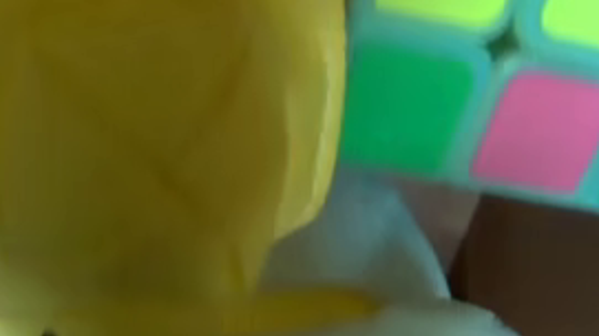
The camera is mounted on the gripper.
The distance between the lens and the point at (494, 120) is 9.2 centimeters.
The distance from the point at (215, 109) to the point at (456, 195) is 9.6 centimeters.
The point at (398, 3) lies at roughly 8.3 centimeters from the camera.
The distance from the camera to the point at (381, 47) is 8.5 centimeters.
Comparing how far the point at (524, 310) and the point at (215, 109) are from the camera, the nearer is the point at (215, 109).
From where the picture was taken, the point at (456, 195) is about 15.8 centimeters away.
